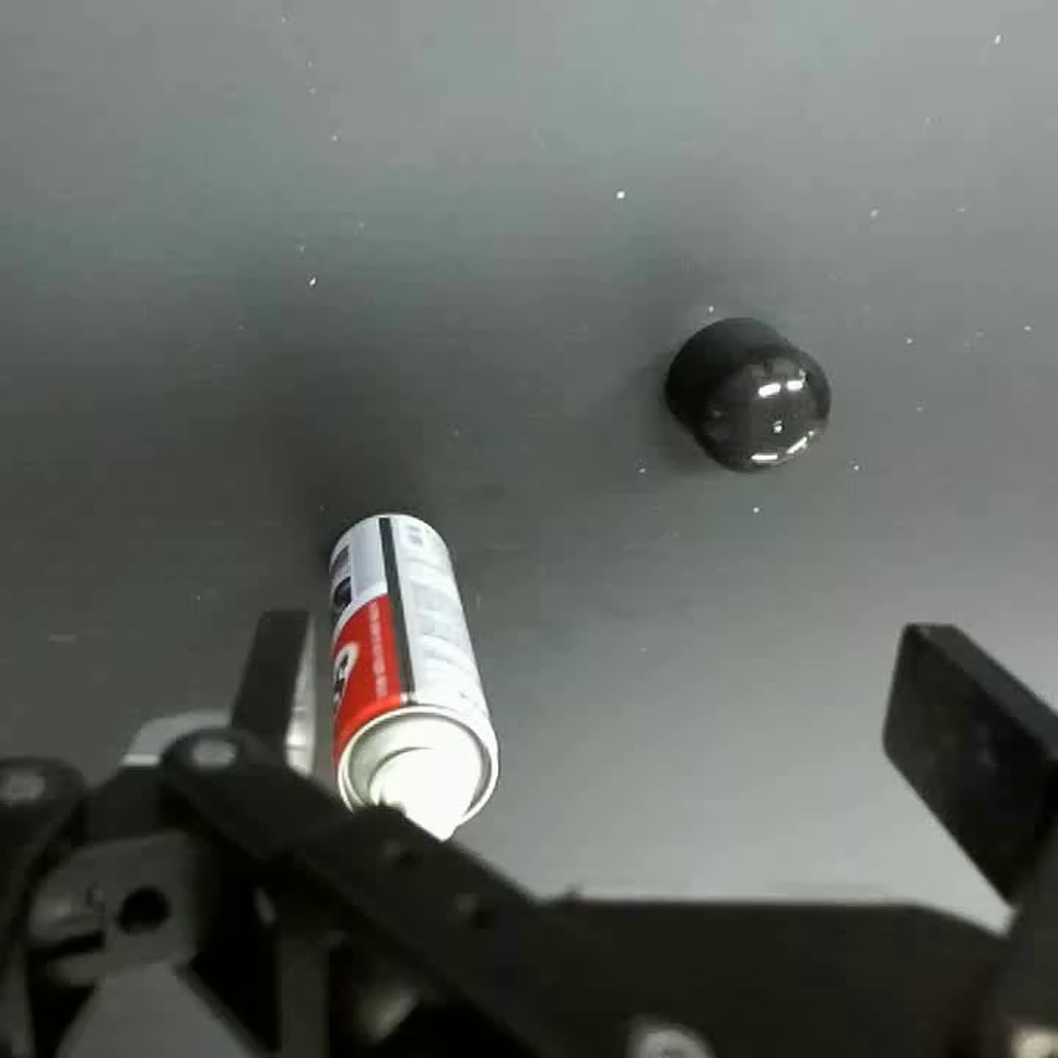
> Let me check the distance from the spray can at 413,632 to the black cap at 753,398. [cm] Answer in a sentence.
The estimated distance from the black cap at 753,398 to the spray can at 413,632 is 15.5 centimeters.
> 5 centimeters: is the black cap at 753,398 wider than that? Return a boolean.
true
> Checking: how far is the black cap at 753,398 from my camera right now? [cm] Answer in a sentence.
The black cap at 753,398 appears at a camera distance of 40.1 centimeters.
